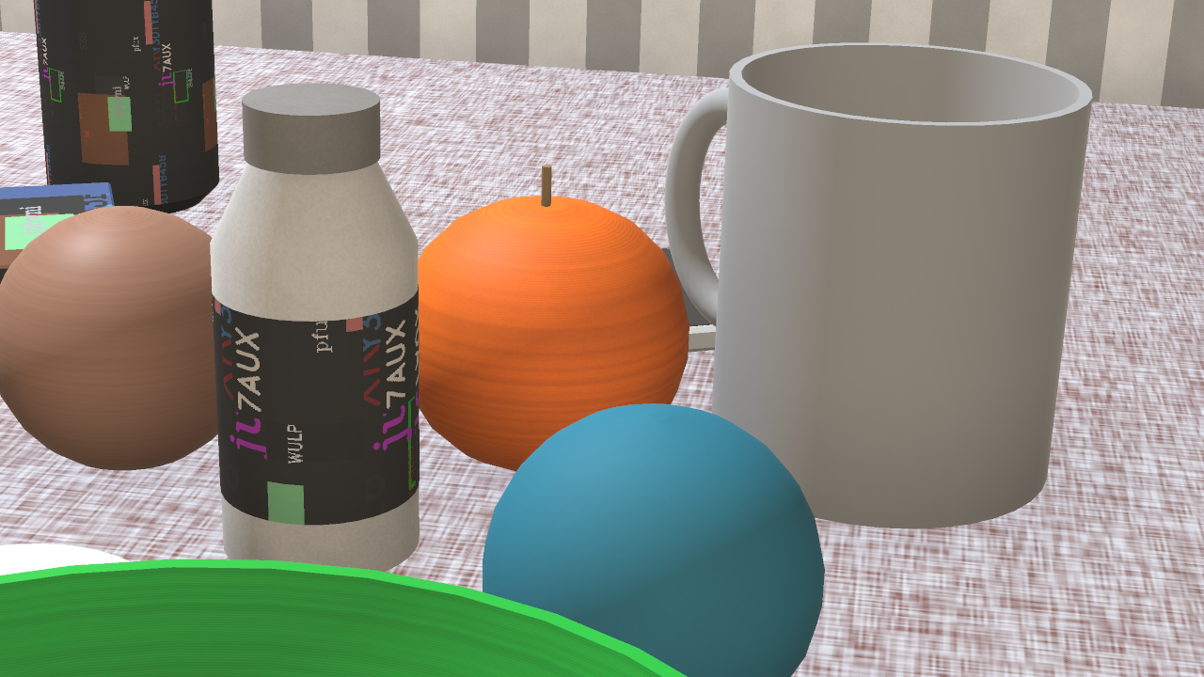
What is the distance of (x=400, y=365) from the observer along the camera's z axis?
438 mm

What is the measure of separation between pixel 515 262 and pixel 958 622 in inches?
5.27

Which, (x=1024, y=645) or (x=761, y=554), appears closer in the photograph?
(x=761, y=554)

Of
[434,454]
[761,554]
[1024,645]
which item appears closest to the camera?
[761,554]

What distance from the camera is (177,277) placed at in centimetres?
47.0

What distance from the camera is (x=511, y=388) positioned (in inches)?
18.45

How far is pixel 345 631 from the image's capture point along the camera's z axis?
0.325 metres

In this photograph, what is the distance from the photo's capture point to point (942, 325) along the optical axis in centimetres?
46.2

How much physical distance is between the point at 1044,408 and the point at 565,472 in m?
0.174

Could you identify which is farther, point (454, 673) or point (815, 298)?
point (815, 298)

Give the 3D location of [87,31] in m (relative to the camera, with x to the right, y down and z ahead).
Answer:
(-0.176, -0.105, 0.670)

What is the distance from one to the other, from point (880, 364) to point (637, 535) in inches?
5.24

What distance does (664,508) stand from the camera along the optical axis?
35.3 centimetres

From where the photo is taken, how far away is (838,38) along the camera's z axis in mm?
919

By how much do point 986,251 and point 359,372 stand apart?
149 mm

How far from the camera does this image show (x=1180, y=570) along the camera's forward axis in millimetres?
464

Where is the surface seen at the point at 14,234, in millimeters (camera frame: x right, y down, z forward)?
(-177, -31, 590)
